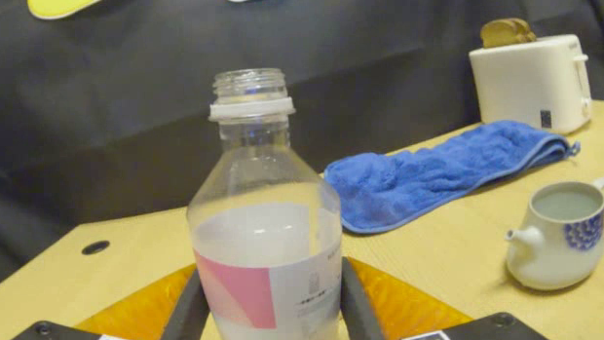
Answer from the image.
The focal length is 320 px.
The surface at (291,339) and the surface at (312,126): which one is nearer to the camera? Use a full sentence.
Checking the surface at (291,339) against the surface at (312,126), the one with less depth is the surface at (291,339).
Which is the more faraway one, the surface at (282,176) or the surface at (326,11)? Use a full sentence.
Between the surface at (326,11) and the surface at (282,176), the one that lies farther from the camera is the surface at (326,11).
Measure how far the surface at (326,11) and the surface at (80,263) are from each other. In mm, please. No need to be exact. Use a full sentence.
The 3D distance between the surface at (326,11) and the surface at (80,263) comes to 639 mm.
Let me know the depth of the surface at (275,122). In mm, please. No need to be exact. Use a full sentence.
The z-distance from the camera to the surface at (275,122) is 108 mm.
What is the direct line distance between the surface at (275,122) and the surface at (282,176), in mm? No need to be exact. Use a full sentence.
The straight-line distance between the surface at (275,122) and the surface at (282,176) is 22 mm.
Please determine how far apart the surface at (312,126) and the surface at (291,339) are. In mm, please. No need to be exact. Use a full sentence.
In the real scene, the surface at (312,126) and the surface at (291,339) are separated by 456 mm, point to point.
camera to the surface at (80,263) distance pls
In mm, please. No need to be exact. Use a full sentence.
The scene depth at the surface at (80,263) is 397 mm.
